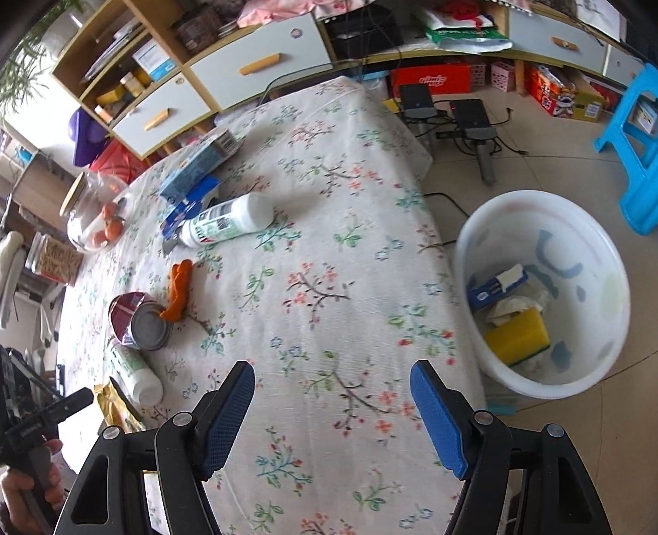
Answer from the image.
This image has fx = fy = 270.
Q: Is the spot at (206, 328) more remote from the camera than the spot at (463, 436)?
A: Yes
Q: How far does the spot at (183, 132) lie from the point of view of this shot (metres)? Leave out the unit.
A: 0.808
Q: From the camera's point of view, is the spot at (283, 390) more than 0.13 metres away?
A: Yes
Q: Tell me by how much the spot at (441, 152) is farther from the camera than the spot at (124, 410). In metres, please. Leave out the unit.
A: 0.439
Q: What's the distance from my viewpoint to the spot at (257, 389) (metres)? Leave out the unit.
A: 0.190
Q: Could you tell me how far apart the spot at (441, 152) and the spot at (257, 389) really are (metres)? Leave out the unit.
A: 0.692
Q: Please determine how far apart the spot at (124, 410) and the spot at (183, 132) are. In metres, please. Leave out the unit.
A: 0.960
